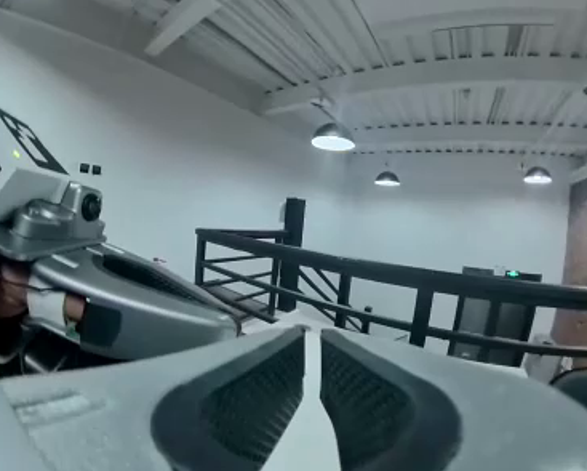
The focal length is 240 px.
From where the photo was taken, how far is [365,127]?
14.273ft

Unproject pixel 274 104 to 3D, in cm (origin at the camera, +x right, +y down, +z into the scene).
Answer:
(-30.5, -190.8, 325.8)

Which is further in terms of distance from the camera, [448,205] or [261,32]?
[448,205]

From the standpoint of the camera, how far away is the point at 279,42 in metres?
2.16

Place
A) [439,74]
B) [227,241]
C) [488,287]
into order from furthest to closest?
[439,74]
[227,241]
[488,287]

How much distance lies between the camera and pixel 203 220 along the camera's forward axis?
10.105 feet

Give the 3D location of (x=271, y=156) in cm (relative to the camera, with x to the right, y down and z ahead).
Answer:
(-37.8, -128.6, 381.7)

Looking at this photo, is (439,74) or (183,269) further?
(183,269)

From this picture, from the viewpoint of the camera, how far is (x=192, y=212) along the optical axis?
2.94m

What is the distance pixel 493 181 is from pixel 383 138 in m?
2.92

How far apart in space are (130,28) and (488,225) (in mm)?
7066

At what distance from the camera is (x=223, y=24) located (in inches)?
75.51

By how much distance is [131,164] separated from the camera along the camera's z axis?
7.458ft

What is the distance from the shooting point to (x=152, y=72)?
2165mm

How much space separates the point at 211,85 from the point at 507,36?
3.40 meters

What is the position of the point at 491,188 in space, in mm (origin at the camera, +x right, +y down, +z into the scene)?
(4501, -979, 4438)

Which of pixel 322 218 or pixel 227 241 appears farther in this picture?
pixel 322 218

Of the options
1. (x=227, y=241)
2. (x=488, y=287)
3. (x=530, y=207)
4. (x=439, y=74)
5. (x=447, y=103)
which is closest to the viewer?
(x=488, y=287)

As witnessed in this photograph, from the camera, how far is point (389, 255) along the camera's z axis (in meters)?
5.85

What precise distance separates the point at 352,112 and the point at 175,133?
285.9cm

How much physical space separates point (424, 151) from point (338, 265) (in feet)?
18.37

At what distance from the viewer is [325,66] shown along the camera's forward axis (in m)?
2.54

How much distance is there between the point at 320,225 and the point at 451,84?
3.73 metres
